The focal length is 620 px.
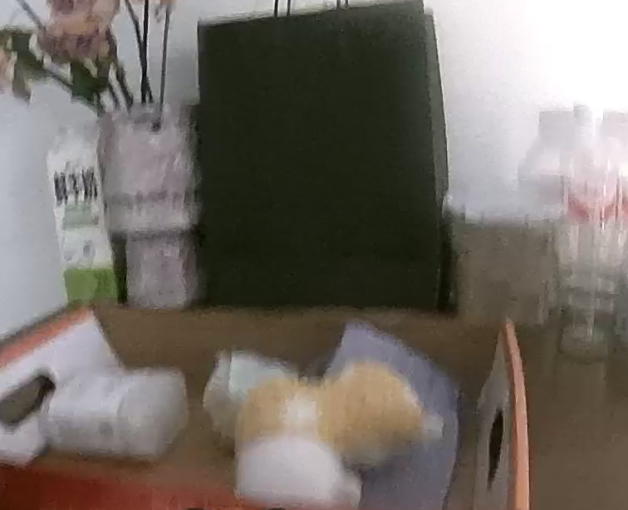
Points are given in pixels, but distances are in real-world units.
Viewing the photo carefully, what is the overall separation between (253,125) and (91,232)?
26.4 centimetres

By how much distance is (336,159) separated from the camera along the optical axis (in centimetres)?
61.5

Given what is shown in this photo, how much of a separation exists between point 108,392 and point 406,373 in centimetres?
19.6

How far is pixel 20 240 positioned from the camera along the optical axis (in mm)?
906

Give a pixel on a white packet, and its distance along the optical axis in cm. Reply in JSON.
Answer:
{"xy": [118, 414], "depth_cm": 36.1}

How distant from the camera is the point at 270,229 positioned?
2.144 feet

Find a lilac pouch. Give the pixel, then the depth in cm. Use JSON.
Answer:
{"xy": [436, 462], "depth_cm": 34.1}

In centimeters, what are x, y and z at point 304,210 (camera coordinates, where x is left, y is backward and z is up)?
(0.9, -63.7, 4.6)

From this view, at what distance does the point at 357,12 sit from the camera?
58.0 cm

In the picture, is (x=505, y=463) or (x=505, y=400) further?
(x=505, y=400)

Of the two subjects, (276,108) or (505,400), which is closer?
(505,400)

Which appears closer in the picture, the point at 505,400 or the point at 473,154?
the point at 505,400

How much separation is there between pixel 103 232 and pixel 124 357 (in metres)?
0.301

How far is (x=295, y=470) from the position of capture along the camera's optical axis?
0.904 feet

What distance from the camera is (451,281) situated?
2.024 feet

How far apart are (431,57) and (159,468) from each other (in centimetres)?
44.7

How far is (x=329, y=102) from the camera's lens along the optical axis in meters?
0.608

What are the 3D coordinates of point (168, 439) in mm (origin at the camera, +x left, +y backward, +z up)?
(96, -387, -121)

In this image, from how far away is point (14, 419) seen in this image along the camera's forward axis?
36.9cm
